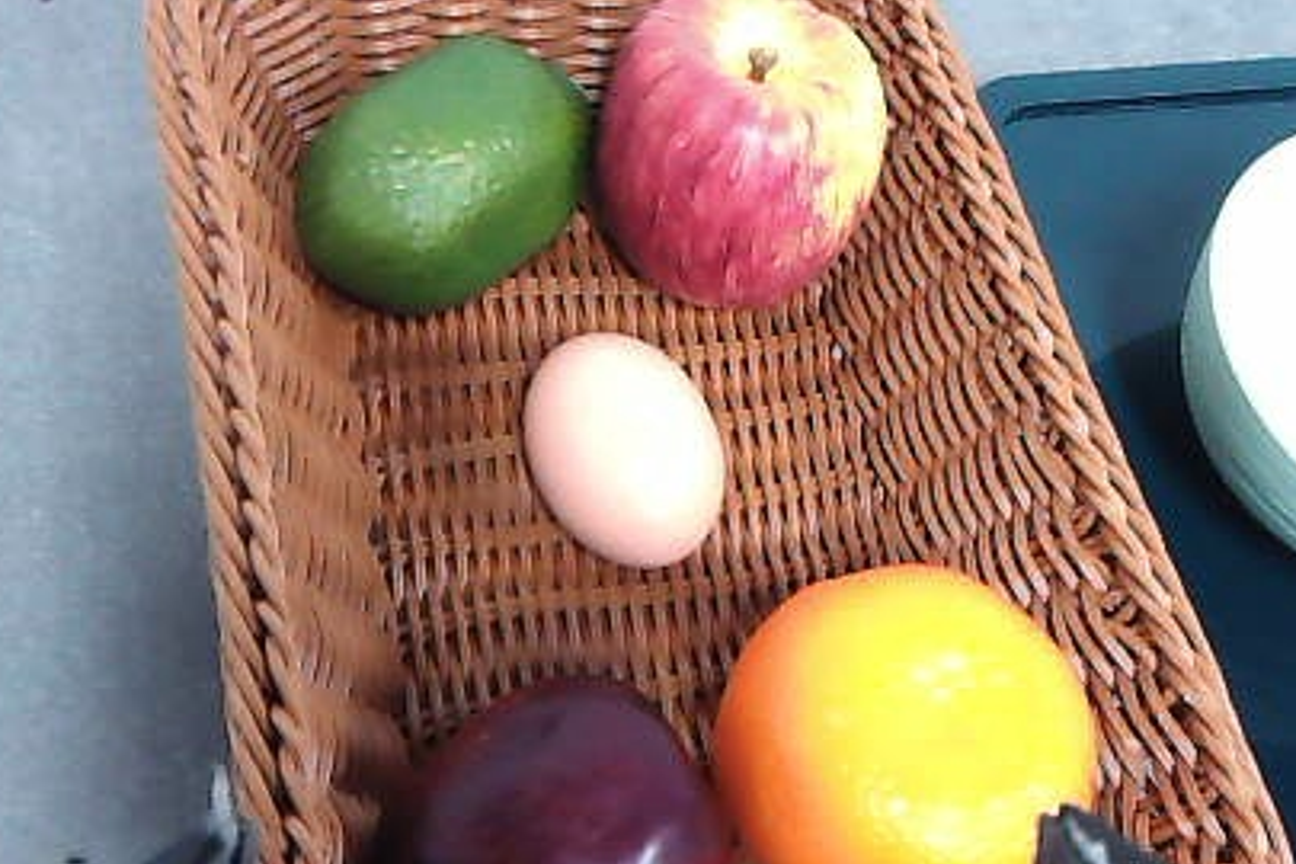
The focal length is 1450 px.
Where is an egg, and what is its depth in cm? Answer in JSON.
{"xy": [625, 449], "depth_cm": 32.5}
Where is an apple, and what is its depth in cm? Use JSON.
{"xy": [744, 139], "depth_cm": 33.4}
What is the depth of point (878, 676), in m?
0.288
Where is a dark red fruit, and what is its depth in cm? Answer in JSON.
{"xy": [558, 849], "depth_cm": 26.2}
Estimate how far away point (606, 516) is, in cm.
32.6
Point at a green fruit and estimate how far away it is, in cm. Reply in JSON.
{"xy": [443, 174], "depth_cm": 33.6}
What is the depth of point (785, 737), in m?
0.287
